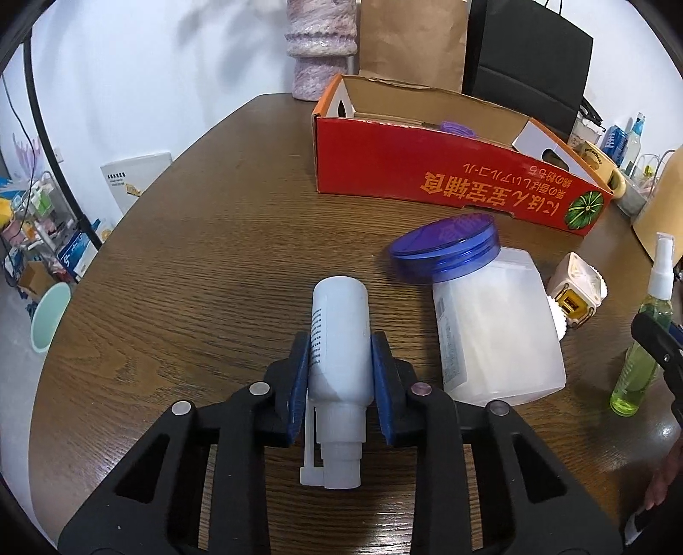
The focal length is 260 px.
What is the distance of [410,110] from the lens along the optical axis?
1.103ft

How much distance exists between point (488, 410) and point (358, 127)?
0.179 metres

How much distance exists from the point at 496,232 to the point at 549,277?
109 millimetres

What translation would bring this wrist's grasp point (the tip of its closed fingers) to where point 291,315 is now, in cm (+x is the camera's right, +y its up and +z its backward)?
(-2.7, 0.9, -1.5)

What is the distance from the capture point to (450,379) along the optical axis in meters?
0.101

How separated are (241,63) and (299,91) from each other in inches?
7.95

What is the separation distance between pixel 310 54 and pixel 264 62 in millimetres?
184

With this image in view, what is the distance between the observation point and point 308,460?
0.089 metres

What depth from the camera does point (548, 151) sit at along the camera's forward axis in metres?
0.266

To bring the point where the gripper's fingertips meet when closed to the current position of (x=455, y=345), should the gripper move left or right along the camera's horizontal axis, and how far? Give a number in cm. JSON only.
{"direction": "right", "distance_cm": 5.0}

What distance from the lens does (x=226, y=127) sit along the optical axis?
336 millimetres

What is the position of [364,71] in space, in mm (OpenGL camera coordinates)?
(46, 389, -403)

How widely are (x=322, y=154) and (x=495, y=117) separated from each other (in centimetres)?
33.4

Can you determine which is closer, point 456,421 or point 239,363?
point 456,421

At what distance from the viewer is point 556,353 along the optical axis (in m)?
0.096

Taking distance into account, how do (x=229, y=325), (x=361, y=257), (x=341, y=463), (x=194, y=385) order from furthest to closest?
(x=361, y=257) > (x=229, y=325) > (x=194, y=385) > (x=341, y=463)

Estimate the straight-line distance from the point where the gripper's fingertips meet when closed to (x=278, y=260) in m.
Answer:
0.071

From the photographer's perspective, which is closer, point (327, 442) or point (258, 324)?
point (327, 442)

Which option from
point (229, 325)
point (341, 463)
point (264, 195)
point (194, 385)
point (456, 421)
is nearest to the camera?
point (456, 421)

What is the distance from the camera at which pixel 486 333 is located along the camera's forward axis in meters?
0.102

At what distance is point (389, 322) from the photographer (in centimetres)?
14.5

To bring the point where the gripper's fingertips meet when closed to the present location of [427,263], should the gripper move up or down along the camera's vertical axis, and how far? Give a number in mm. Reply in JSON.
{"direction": "up", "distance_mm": 38}

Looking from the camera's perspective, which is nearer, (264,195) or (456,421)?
(456,421)

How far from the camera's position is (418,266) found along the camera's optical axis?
4.91 inches

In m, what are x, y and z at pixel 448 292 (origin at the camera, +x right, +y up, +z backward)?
(0.052, -0.010, -0.118)

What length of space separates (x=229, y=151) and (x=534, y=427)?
0.385m

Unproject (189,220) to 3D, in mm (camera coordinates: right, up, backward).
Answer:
(-129, 43, -195)
